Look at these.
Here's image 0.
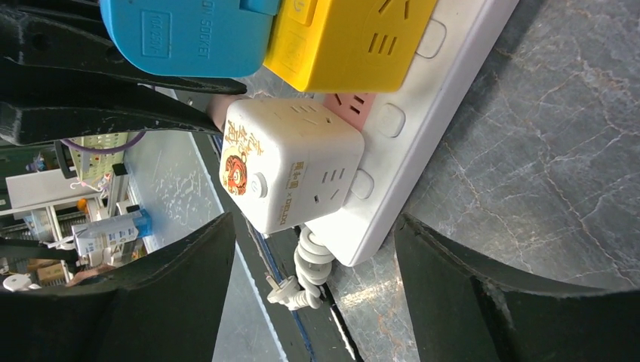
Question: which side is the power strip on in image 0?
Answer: right

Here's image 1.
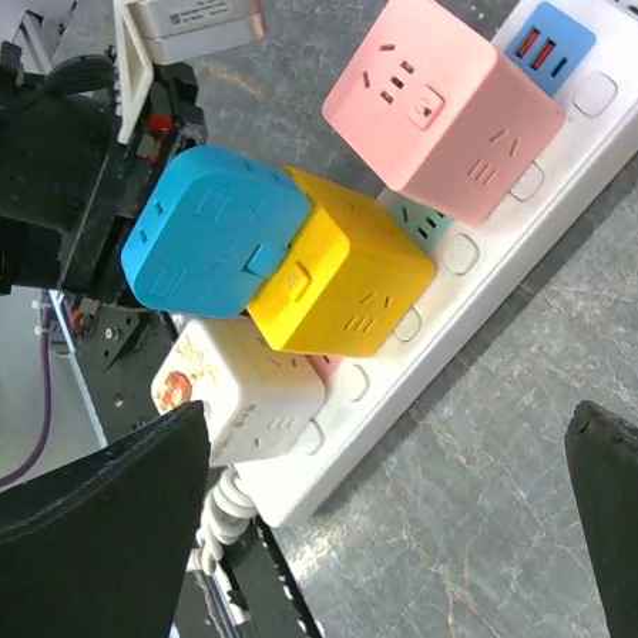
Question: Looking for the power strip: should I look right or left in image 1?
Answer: right

